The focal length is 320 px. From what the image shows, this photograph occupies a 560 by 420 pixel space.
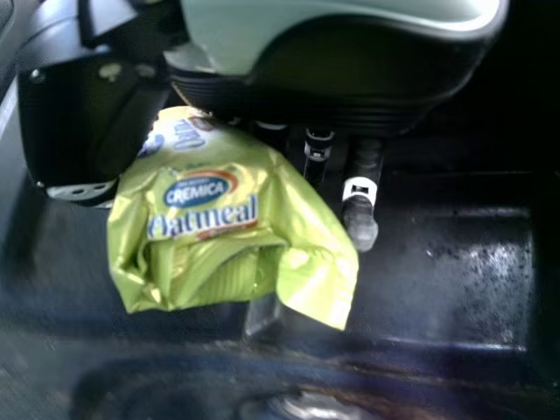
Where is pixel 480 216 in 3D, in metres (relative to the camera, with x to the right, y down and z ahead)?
(0.169, 0.024, 0.255)

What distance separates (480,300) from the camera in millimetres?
236

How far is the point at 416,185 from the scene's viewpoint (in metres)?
0.293

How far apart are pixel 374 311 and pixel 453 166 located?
0.506ft

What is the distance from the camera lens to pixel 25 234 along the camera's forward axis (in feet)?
0.485

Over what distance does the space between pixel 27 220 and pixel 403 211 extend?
30.3 centimetres

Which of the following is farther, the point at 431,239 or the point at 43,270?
the point at 431,239

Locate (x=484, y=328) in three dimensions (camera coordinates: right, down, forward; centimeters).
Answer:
(16.4, 11.9, 22.6)

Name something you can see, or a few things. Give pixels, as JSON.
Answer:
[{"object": "crumpled packet", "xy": [211, 236]}]

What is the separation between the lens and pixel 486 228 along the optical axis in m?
0.250

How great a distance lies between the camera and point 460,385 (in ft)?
0.664

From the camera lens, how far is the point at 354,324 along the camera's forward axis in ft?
0.951

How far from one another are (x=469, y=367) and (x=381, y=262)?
0.129 meters

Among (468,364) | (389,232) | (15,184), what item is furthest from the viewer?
(389,232)

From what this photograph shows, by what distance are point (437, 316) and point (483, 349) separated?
0.171 feet

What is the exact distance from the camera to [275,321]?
0.315m

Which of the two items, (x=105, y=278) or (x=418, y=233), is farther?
(x=418, y=233)

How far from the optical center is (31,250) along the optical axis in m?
0.150
